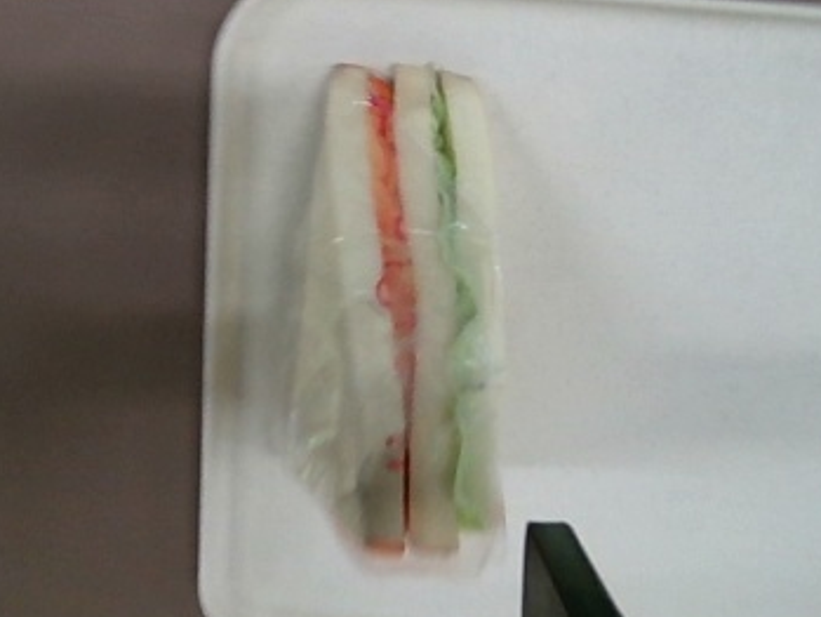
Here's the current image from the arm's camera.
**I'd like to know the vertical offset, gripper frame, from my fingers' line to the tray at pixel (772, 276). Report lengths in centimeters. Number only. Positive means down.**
-1.6

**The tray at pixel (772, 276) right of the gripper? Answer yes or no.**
yes

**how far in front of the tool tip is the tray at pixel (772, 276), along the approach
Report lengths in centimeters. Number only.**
14.9

